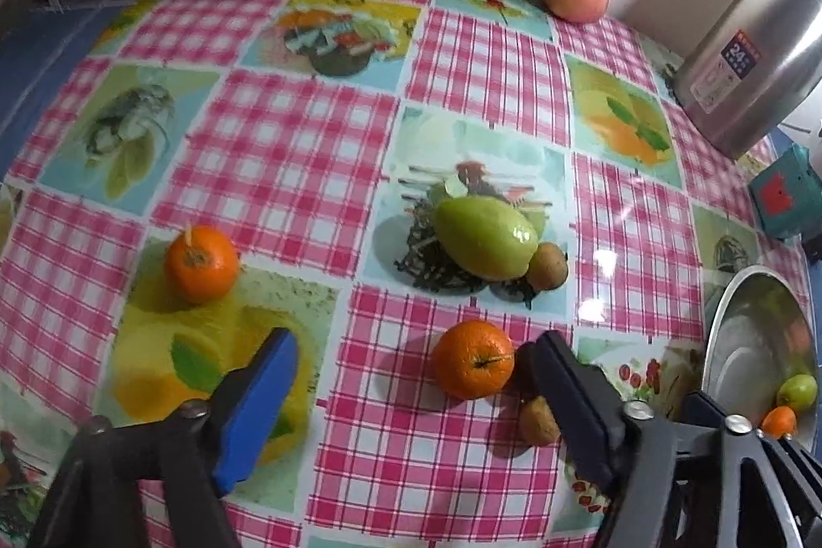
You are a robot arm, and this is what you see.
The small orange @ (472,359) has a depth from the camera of 15.2 centimeters.
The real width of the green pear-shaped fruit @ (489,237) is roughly 5.2 centimeters.
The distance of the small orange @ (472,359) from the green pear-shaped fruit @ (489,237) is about 5.6 centimeters.
